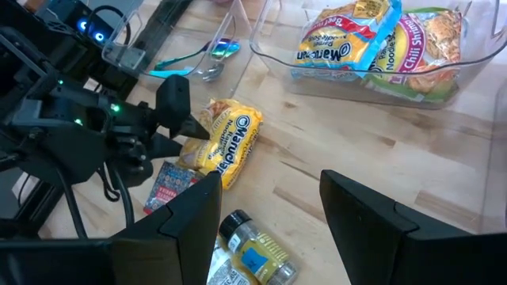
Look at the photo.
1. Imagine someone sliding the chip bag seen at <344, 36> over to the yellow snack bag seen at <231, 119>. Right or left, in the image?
Left.
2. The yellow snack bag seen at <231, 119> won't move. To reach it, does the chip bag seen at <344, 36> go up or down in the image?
Down.
